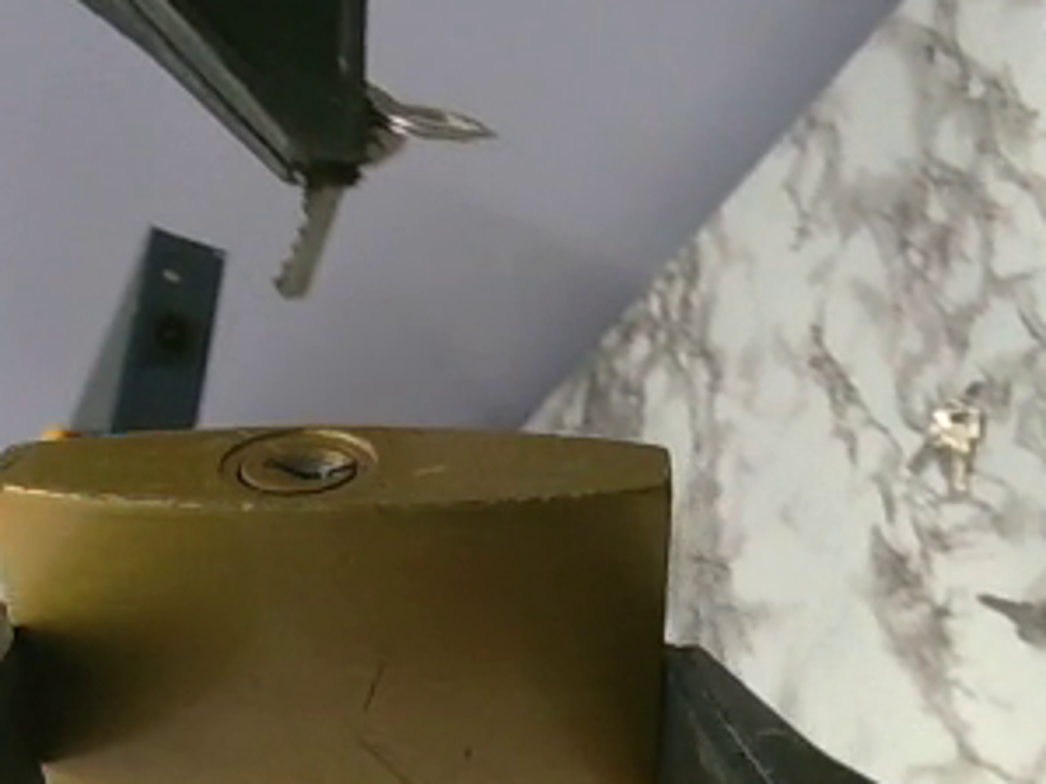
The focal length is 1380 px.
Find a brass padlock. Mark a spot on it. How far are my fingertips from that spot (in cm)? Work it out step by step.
Where the fingertips would meet: at (356, 683), depth ≈ 14.9 cm
Brass padlock: at (355, 659), depth ≈ 13.1 cm
Forward = object depth − fingertip depth = 13.1 − 14.9 = -1.8 cm
Right of the fingertips ≈ 0.1 cm
Down from the fingertips ≈ -0.4 cm
Distance = √(forward² + right² + down²) = √((-1.8)² + 0.1² + (-0.4)²) = 1.8 cm
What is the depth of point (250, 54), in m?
0.222
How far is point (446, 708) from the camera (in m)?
0.134
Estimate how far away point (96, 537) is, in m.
0.130
